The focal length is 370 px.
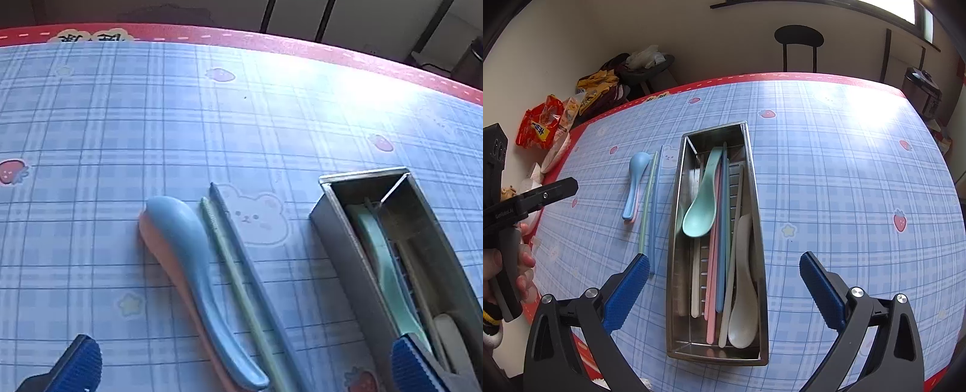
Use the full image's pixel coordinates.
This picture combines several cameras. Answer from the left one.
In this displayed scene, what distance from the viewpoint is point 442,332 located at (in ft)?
0.812

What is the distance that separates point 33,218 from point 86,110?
0.116 metres

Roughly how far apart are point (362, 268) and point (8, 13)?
45.31 inches

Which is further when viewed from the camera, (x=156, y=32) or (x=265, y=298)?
(x=156, y=32)

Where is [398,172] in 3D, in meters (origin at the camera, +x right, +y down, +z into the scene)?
(0.132, -0.022, 0.294)

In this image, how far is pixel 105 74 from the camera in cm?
33.8

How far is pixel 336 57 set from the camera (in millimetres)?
463

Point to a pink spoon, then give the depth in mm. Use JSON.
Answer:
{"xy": [152, 237], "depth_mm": 235}

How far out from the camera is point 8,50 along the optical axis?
33.3 cm

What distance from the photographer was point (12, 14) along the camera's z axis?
850 millimetres

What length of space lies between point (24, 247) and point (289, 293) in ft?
0.620

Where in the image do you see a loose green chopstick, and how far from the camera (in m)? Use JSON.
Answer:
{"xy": [259, 335], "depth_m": 0.224}

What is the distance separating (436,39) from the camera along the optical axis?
1.285 metres

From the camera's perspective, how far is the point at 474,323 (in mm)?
234

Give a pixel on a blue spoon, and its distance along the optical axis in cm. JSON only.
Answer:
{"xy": [196, 267], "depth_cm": 22.6}

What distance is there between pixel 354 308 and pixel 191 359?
124 millimetres

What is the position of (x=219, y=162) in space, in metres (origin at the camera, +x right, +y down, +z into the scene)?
(-0.018, -0.027, 0.305)

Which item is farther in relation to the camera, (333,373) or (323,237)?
(323,237)

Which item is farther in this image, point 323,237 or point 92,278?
point 323,237

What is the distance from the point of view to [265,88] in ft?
1.248
